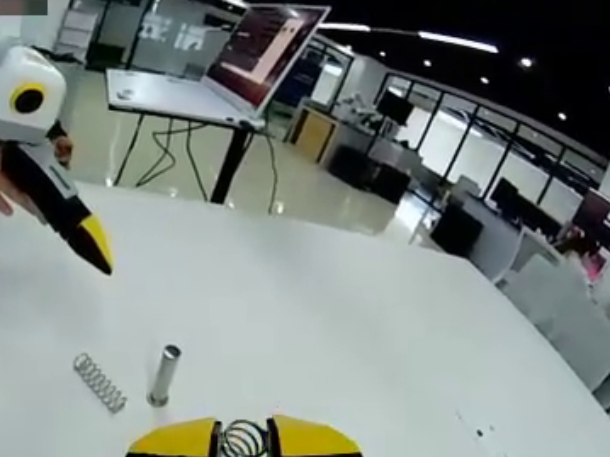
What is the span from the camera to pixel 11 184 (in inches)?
8.89

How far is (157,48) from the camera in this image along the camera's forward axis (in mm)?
4546

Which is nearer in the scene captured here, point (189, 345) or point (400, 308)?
point (189, 345)

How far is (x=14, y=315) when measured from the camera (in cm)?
22.2

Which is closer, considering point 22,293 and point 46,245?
point 22,293

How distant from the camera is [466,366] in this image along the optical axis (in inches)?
19.22

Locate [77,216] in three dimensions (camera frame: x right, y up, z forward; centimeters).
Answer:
(-17.3, 1.3, 23.6)

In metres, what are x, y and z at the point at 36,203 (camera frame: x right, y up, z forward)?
(-0.211, 0.026, 0.229)

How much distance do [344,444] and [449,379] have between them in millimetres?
422

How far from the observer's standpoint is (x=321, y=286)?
0.510m

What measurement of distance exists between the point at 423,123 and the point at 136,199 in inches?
236.70

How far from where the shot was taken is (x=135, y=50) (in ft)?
14.569

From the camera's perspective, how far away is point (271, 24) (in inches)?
25.80

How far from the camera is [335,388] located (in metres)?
0.331

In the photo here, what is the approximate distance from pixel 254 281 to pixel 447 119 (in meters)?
5.932

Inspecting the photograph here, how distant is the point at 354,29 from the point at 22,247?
609.6 cm

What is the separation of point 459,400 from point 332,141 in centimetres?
453.1

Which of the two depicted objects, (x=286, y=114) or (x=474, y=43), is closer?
(x=474, y=43)

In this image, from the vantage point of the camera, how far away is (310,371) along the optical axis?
1.111 feet

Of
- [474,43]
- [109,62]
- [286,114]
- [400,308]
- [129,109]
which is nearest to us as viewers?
[129,109]

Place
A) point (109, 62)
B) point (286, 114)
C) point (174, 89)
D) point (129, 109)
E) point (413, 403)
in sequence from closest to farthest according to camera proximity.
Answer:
point (413, 403), point (129, 109), point (174, 89), point (109, 62), point (286, 114)

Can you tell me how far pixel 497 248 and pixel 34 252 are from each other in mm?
4437

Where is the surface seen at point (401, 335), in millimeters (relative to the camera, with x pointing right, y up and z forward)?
(142, -146, 484)
